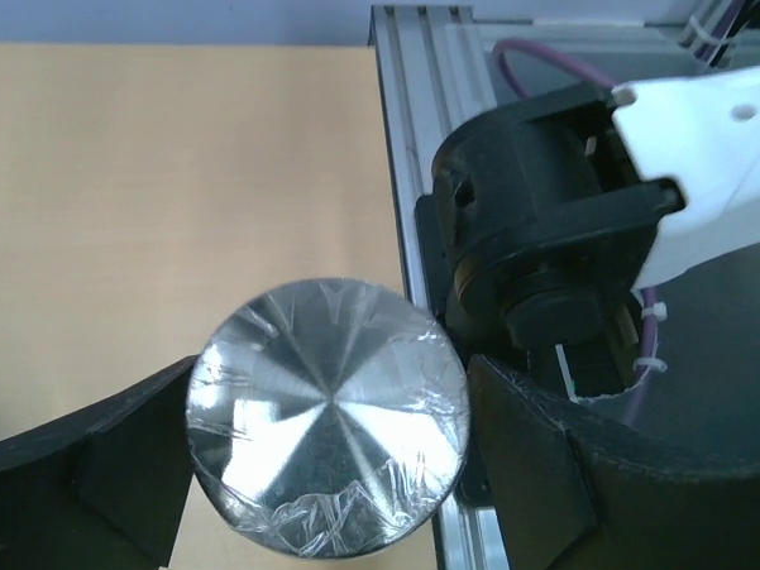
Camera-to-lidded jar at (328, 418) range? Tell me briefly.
Maybe 4.1 inches.
